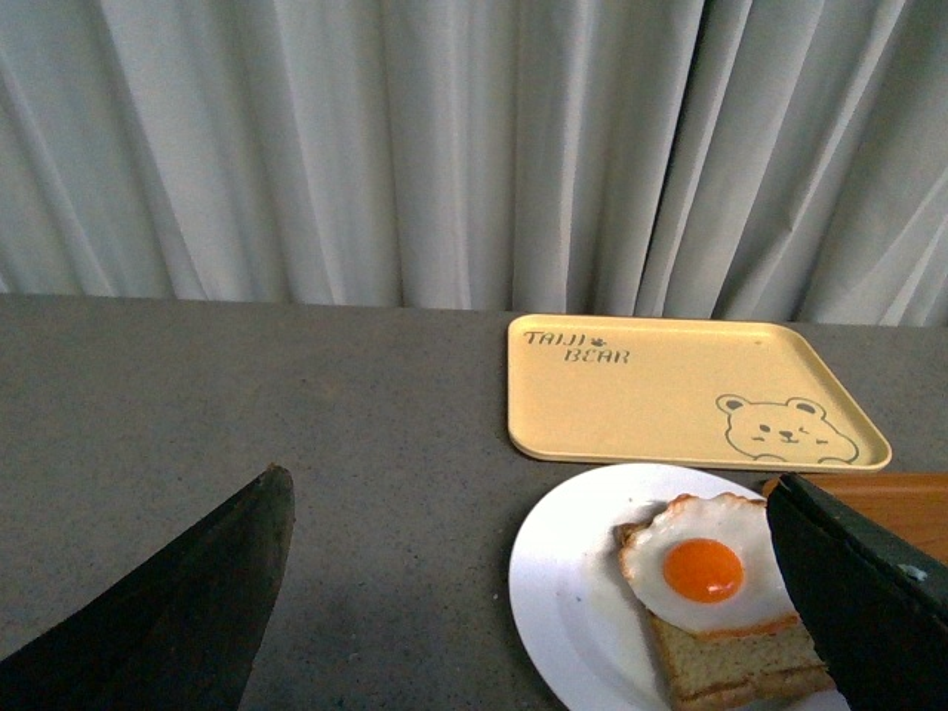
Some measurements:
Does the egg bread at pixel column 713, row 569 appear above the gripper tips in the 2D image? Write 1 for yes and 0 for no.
0
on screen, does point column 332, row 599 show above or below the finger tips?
below
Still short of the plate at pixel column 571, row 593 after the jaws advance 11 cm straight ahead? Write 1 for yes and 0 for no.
1
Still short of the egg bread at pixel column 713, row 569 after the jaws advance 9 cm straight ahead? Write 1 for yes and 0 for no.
1
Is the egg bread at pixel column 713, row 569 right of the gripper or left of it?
right
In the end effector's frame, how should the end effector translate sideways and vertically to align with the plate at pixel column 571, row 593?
right 5.1 cm, down 23.2 cm
